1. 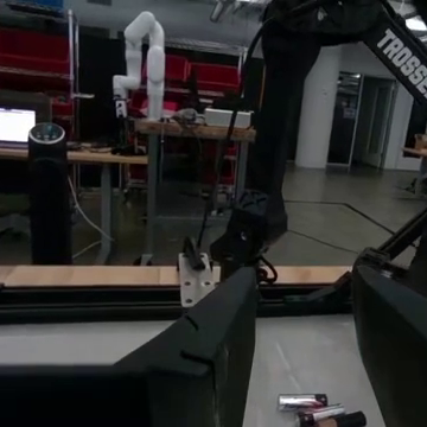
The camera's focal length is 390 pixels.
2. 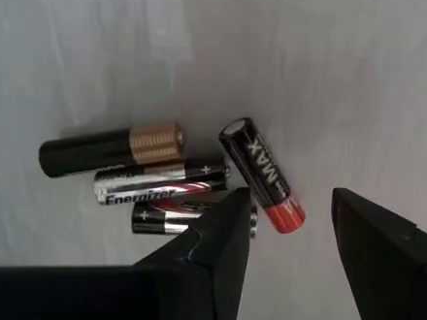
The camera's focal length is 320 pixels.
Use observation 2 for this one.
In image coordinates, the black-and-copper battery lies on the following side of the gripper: left.
